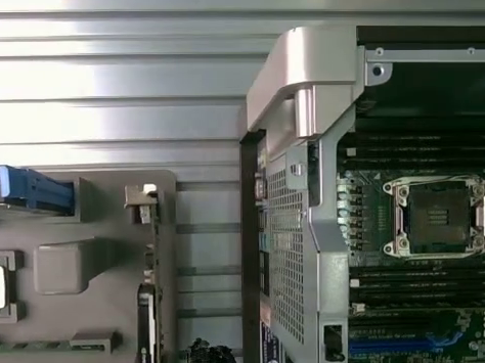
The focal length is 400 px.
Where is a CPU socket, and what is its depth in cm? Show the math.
Pixel: (439, 209)
Edges: (394, 218), (483, 216)
Apparent size = √((483 − 394)² + (218 − 216)²) = 89 px
Real size ≈ 8.1 cm
Depth = focal length × real size ÷ apparent size = 400 × 8.1 ÷ 89 = 36.4 cm
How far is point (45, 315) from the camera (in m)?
0.372
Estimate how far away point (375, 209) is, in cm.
36.4
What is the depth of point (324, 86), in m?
0.212
